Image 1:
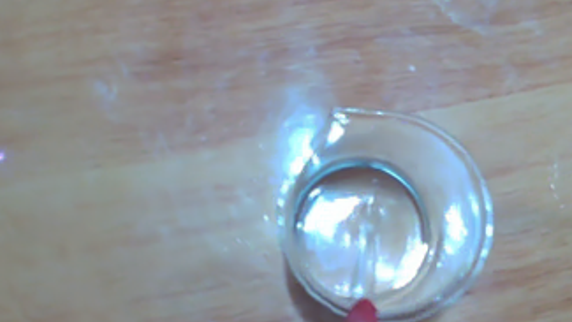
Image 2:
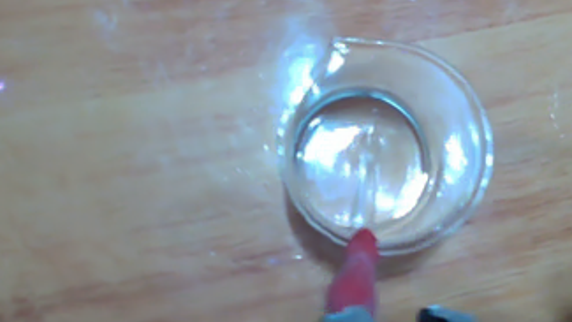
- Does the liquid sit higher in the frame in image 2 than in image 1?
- yes
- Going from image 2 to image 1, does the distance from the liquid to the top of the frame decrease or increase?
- increase
